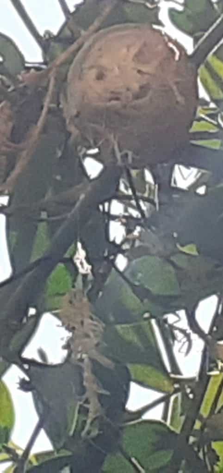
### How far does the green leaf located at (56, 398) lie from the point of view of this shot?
1.45 metres.

